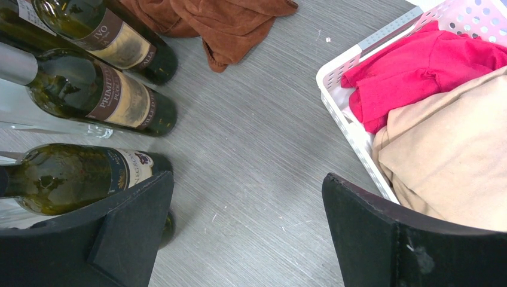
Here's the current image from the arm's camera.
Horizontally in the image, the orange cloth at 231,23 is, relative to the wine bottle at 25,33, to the right.
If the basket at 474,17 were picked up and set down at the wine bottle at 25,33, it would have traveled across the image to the left.
